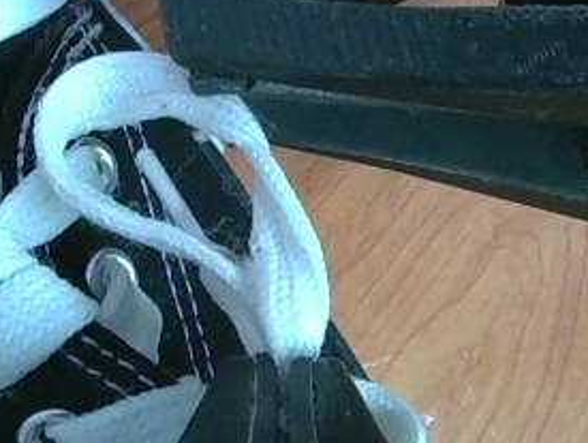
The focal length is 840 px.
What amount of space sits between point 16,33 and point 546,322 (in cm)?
15.1

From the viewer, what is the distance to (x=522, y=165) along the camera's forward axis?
0.429ft

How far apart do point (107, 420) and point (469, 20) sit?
6.4cm

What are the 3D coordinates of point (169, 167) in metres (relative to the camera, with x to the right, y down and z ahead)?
(-0.020, -0.009, 0.135)

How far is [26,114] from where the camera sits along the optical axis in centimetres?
11.5

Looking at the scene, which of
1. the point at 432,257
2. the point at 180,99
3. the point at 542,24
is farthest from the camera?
the point at 432,257

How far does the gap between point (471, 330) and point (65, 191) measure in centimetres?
11.9

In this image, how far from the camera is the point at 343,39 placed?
99 mm

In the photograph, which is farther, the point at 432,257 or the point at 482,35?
the point at 432,257

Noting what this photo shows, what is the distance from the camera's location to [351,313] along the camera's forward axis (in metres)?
0.184

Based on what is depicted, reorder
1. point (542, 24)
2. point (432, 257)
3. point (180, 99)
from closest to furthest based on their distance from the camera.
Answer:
point (542, 24), point (180, 99), point (432, 257)

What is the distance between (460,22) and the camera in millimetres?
95

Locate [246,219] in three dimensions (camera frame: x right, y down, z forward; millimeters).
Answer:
(-8, -1, 142)

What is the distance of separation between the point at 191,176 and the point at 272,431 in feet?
0.212

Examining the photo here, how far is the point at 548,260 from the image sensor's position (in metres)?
0.223

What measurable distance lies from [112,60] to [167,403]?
1.80 inches

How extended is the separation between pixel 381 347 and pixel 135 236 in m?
0.085

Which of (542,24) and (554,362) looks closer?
(542,24)

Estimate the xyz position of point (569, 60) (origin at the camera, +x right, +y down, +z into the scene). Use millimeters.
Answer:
(31, -18, 92)

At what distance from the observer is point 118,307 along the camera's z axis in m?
0.113

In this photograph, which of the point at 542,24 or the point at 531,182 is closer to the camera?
the point at 542,24

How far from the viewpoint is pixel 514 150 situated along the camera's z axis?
0.430 feet

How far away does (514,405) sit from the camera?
202 millimetres
